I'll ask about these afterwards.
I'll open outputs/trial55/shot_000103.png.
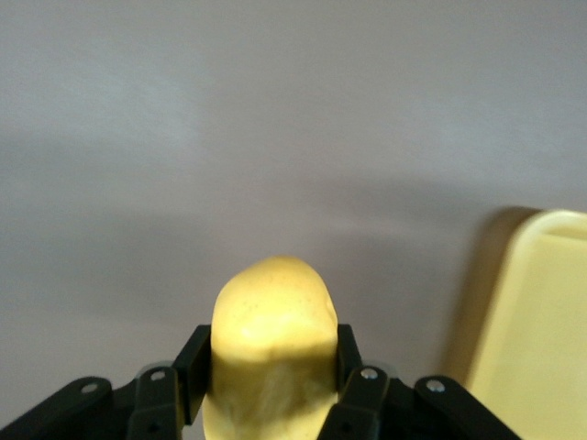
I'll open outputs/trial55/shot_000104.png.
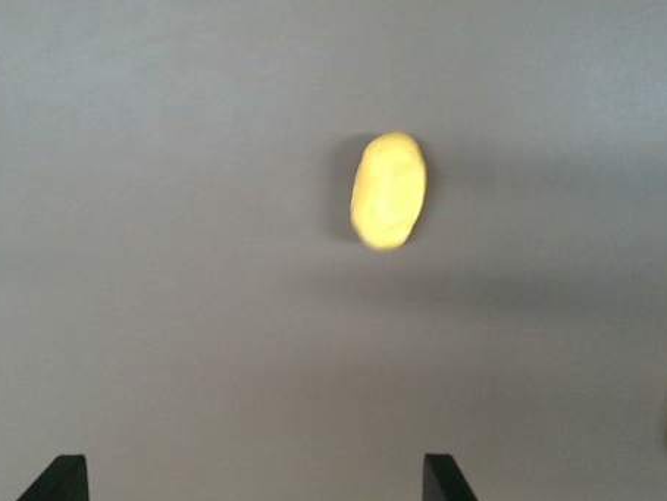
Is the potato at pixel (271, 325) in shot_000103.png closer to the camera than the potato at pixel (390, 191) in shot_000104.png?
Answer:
yes
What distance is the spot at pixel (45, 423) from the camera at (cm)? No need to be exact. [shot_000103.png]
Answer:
9
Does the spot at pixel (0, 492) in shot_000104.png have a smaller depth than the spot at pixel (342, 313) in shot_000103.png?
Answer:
no
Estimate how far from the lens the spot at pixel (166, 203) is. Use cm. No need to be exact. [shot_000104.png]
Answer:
50
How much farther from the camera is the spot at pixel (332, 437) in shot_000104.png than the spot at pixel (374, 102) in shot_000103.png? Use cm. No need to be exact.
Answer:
27
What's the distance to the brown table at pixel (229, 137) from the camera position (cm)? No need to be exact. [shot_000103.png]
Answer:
28
